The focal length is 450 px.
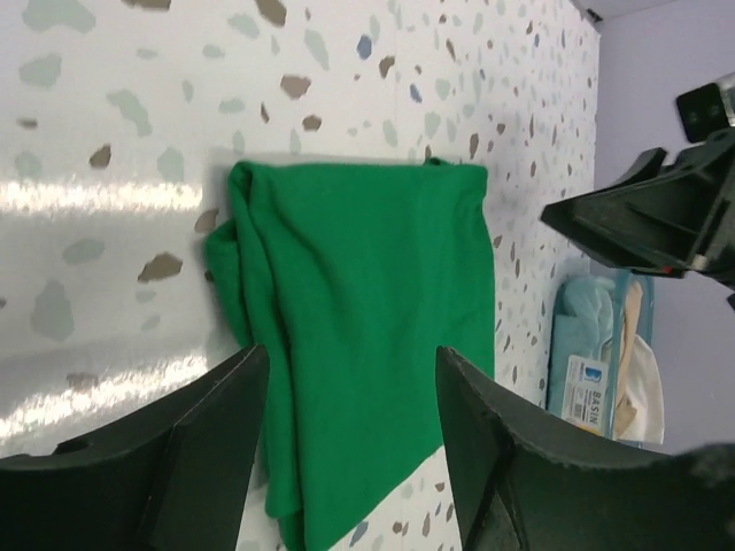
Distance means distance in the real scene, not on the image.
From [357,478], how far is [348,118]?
20.8cm

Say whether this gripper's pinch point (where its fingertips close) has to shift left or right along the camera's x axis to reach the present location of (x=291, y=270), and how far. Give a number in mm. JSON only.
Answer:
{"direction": "left", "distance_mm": 31}

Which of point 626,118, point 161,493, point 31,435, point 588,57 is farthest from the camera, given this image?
point 626,118

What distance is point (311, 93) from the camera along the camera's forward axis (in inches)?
9.52

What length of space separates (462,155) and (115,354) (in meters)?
0.294

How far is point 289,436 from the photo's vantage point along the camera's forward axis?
214 millimetres

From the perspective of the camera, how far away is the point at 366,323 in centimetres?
25.3

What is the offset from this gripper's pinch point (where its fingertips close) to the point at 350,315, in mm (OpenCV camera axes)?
(-5, -5, 91)

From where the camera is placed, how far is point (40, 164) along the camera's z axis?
0.498ft

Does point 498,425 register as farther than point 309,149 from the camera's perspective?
No

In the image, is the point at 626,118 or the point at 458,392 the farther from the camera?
the point at 626,118

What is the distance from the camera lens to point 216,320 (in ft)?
0.682

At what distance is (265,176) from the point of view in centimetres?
20.0

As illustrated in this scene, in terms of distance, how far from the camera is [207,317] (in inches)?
8.04

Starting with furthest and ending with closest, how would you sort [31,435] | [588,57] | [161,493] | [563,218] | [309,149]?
1. [588,57]
2. [563,218]
3. [309,149]
4. [31,435]
5. [161,493]

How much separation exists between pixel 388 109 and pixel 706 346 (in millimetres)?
644

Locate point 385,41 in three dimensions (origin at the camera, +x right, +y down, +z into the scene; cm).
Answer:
(0.7, -15.2, 28.4)

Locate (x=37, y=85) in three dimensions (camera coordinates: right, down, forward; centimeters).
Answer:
(-11.4, -6.5, 14.9)

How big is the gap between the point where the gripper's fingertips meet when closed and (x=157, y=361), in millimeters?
93

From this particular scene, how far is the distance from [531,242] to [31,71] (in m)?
0.460

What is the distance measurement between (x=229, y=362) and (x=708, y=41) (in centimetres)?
78.3

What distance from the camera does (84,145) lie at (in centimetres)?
16.1

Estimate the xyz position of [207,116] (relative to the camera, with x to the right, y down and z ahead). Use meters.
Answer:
(-0.074, -0.072, 0.197)

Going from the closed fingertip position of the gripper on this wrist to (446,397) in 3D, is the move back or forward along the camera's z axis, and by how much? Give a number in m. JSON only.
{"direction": "back", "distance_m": 0.020}

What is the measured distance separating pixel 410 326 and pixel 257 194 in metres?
0.134

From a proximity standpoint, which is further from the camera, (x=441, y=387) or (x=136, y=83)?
(x=136, y=83)

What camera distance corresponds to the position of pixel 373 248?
0.256m
